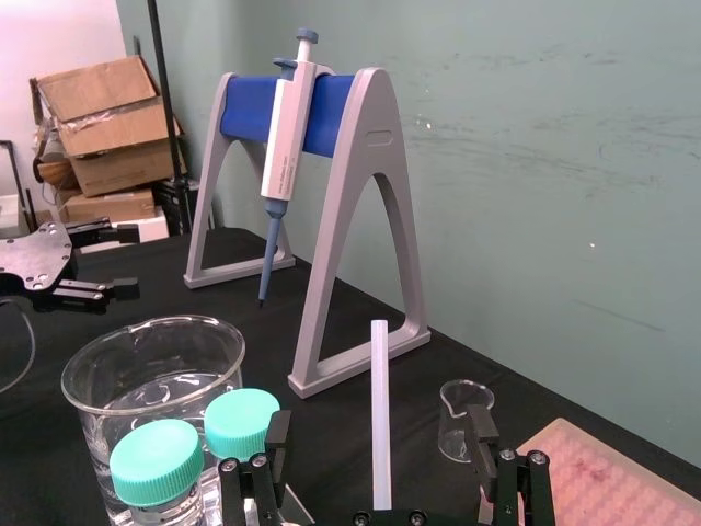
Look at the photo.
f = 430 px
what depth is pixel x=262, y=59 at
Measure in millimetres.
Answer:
1172 mm
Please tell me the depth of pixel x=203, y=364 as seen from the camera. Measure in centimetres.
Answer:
28.0 cm
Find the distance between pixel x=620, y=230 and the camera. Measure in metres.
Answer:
0.562 m
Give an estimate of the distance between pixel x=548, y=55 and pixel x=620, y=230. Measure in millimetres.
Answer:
255 mm
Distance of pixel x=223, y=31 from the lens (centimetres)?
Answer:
131.3 cm
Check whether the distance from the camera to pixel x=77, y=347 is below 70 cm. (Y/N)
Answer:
Y
